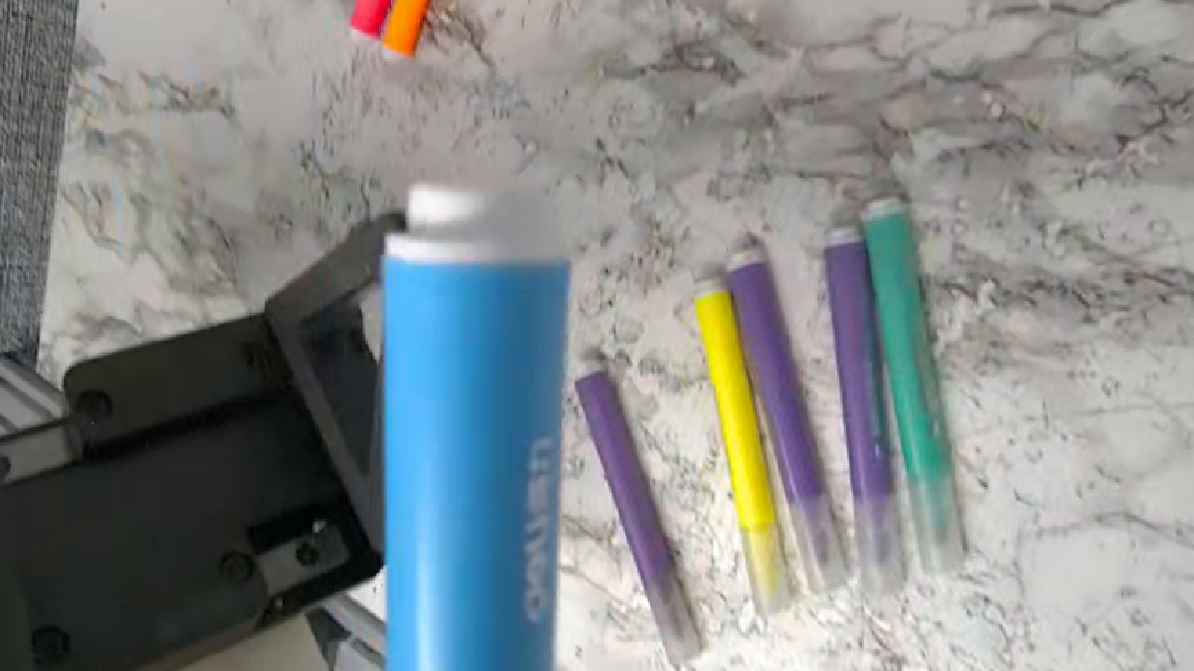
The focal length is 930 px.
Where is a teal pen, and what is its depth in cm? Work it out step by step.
Pixel: (890, 217)
Opposite edges: (883, 200), (944, 567)
Span in pixels = sqrt((944 - 883)^2 + (567 - 200)^2) = 372 px
Actual span: about 13.2 cm
Depth = focal length * actual span / span in pixels = 930 * 13.2 / 372 = 33.0 cm
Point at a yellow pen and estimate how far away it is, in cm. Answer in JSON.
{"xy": [715, 308], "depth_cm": 38.9}
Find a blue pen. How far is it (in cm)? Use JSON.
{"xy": [476, 274], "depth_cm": 6.7}
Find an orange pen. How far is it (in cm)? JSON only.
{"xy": [401, 37], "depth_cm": 47.6}
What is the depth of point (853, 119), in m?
0.363
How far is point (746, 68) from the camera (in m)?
0.385
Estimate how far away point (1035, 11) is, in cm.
32.4
